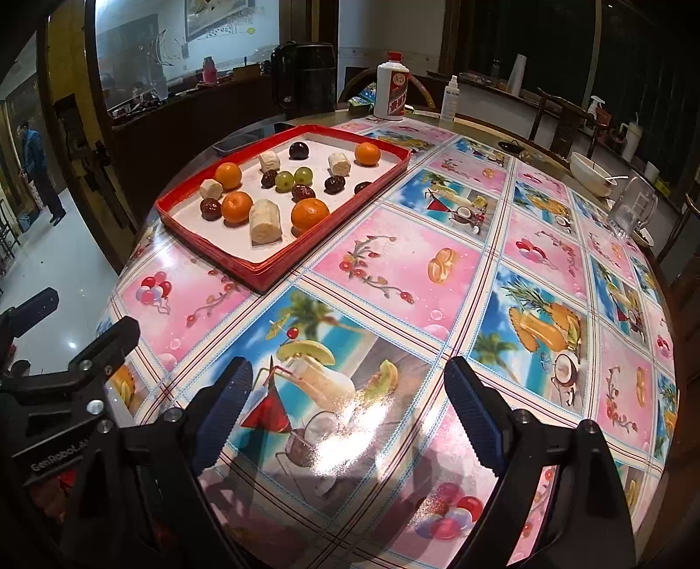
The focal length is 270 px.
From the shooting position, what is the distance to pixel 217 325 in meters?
0.19

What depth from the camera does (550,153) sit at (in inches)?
27.59

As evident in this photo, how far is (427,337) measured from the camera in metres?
0.19

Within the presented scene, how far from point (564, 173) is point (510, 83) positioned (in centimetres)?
105.5

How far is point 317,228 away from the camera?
22.5 centimetres

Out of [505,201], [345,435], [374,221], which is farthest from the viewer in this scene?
[505,201]

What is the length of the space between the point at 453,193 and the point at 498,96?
4.779 ft

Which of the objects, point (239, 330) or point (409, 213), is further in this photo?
point (409, 213)

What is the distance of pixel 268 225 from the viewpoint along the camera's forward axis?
0.751 feet

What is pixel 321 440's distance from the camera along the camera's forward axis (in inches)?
5.66

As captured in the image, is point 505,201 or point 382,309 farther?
point 505,201

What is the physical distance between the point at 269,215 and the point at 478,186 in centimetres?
31.5

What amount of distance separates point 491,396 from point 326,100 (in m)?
0.79

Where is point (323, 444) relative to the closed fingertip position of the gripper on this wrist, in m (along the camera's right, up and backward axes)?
(-0.015, -0.057, -0.013)

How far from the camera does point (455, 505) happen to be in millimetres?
114

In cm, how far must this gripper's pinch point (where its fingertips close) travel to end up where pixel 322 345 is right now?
6.0

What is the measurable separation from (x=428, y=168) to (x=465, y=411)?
386mm

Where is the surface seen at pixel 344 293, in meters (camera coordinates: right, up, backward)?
(-0.003, -0.005, -0.217)

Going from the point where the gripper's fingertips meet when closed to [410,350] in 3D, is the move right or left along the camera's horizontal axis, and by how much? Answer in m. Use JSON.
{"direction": "right", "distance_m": 0.044}

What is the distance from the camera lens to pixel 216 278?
0.725 ft

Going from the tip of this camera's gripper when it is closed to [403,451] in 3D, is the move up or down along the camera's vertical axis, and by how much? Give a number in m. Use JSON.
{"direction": "down", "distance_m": 0.063}

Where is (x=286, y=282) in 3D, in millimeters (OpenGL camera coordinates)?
(-51, 4, -221)

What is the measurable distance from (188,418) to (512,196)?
1.530 feet

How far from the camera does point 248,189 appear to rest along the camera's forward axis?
30.9 centimetres

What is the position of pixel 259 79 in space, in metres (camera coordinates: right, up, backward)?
(-0.478, 1.141, -1.082)

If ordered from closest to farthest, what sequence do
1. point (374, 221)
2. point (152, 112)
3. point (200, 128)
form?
point (374, 221)
point (152, 112)
point (200, 128)

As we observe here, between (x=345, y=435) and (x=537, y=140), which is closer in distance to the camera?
(x=345, y=435)
